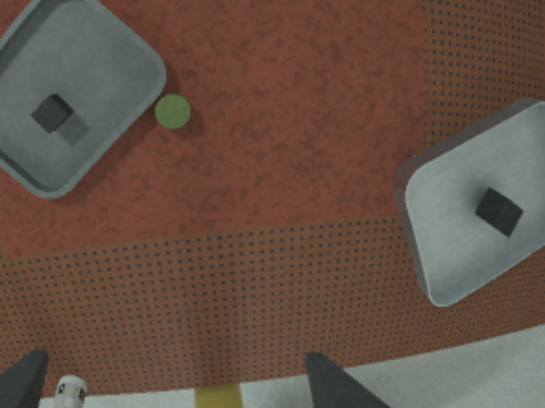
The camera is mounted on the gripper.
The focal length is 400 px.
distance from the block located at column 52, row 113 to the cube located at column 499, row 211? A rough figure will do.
about 52 cm
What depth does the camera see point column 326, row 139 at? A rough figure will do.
about 43 cm
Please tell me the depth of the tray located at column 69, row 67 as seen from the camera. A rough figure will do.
about 34 cm
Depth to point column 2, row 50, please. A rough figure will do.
about 31 cm
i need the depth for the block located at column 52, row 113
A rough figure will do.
about 33 cm
